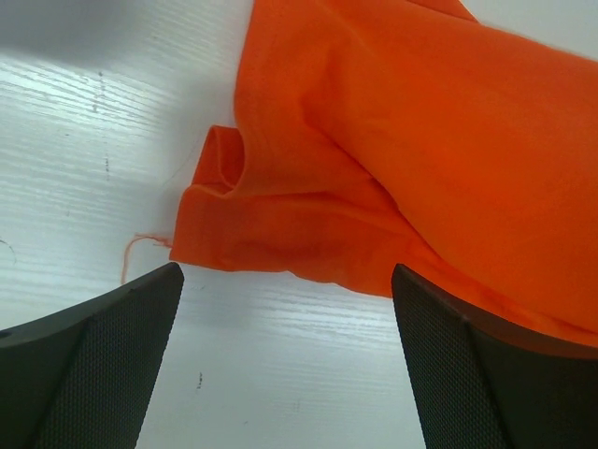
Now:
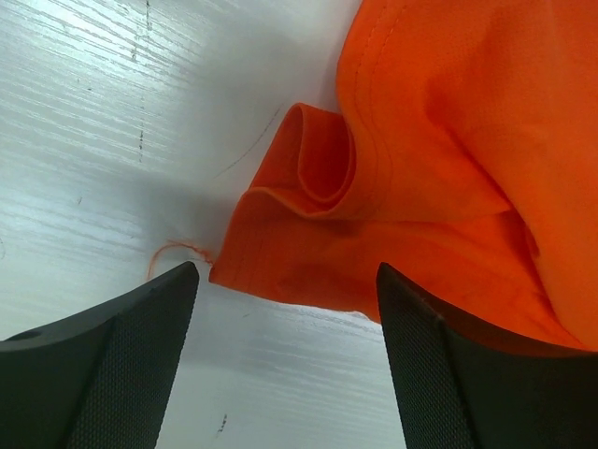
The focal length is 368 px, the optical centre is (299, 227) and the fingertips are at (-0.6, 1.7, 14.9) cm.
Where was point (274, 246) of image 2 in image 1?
[212, 227]
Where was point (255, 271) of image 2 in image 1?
[202, 248]
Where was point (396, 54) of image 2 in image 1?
[271, 85]
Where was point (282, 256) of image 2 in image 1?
[220, 234]
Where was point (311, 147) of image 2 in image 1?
[225, 153]
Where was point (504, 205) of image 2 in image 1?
[365, 174]
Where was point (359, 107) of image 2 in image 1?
[250, 123]
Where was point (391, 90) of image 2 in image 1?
[272, 108]
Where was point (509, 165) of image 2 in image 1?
[363, 146]
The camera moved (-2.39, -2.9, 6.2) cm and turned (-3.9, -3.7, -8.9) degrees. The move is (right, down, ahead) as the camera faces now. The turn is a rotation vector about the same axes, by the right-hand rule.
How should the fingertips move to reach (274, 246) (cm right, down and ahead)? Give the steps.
Same point in image 1: (212, 227)
Lens distortion: small
Without the rotation = (212, 227) rotated by (3.9, 3.7, 8.9) degrees = (239, 191)
Shift in y = 191 − 246 = -55 px
Pixels from centre = 191 − 227 = -36 px
Depth = (focal length × move down − pixels from centre × move ahead) / shift = (368 × (-2.9) − (-36) × 6.2) / (-55) = (-1067.2 − (-223.2)) / (-55) = -844 / (-55) = 15.3 cm
Right of the camera = (x − centre x) × depth / focal length = (274 − 299) × 15.3 / 368 = -1.0 cm
Down from the camera = (y − centre y) × depth / focal length = (246 − 227) × 15.3 / 368 = 0.8 cm
From the fingertips = (right, down, depth) − fingertips = (-1.0, 0.8, 15.3) − (-0.6, 1.7, 14.9) = (-0.4, -0.9, 0.4) cm
Between the fingers? maybe
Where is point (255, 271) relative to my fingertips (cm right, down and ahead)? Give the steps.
Same point in image 1: (202, 248)
Lens distortion: small
Without the rotation = (202, 248) rotated by (3.9, 3.7, 8.9) degrees = (227, 210)
Shift in y = 210 − 271 = -61 px
Pixels from centre = 210 − 227 = -17 px
Depth = (focal length × move down − pixels from centre × move ahead) / shift = (368 × (-2.9) − (-17) × 6.2) / (-61) = (-1067.2 − (-105.4)) / (-61) = -961.8 / (-61) = 15.8 cm
Right of the camera = (x − centre x) × depth / focal length = (255 − 299) × 15.8 / 368 = -1.9 cm
Down from the camera = (y − centre y) × depth / focal length = (271 − 227) × 15.8 / 368 = 1.9 cm
From the fingertips = (right, down, depth) − fingertips = (-1.9, 1.9, 15.8) − (-0.6, 1.7, 14.9) = (-1.3, 0.2, 0.9) cm
Between the fingers? yes
